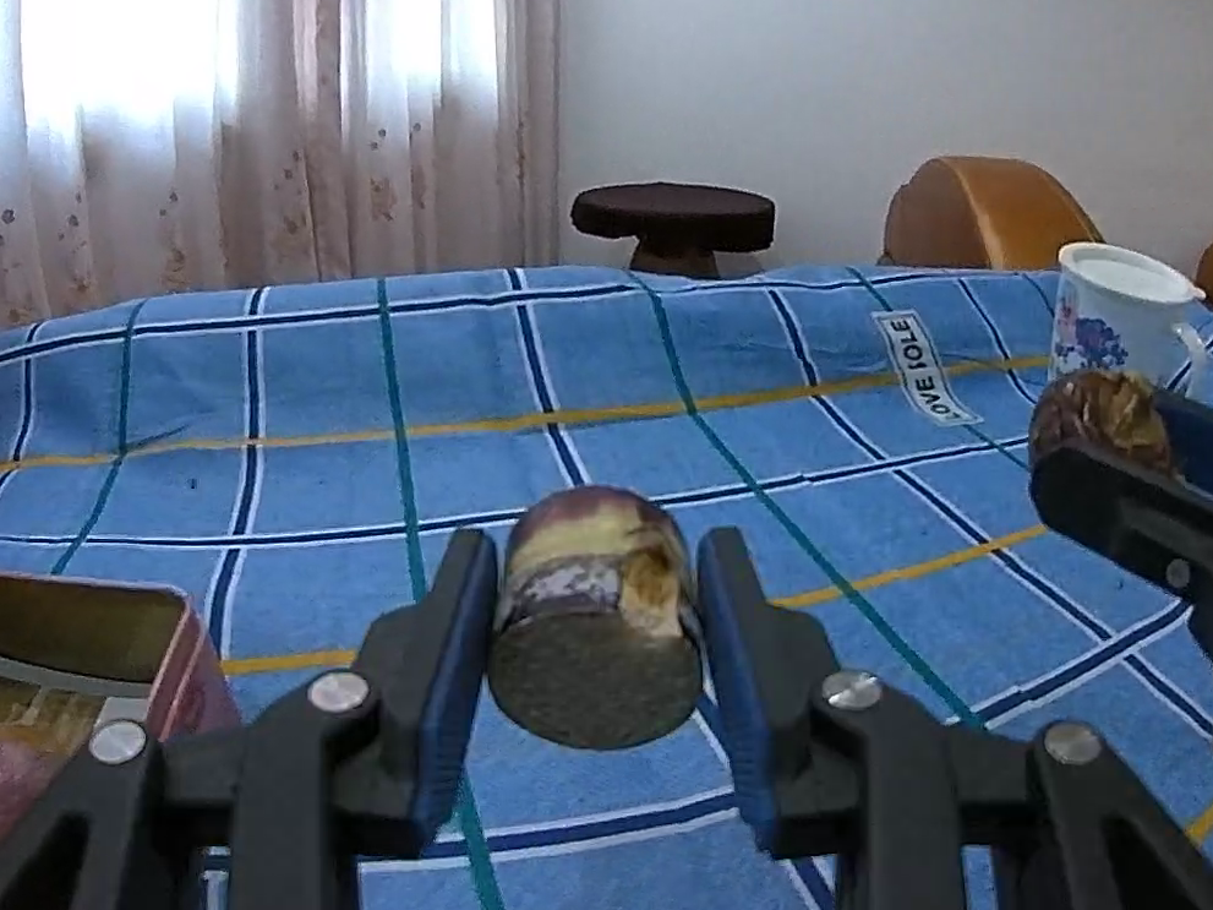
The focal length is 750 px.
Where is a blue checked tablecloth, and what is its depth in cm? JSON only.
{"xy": [739, 453], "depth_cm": 36.9}
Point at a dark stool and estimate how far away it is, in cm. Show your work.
Location: (673, 222)
Edges: (571, 219), (773, 239)
Size in the image = sqrt((773 - 571)^2 + (239 - 219)^2) = 203 px
Real size: about 59.1 cm
Depth = focal length * real size / size in the image = 750 * 59.1 / 203 = 218.3 cm
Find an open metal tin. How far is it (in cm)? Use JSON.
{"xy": [53, 606], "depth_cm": 18.3}
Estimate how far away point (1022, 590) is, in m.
0.256
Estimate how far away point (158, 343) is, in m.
0.376
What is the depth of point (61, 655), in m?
0.190
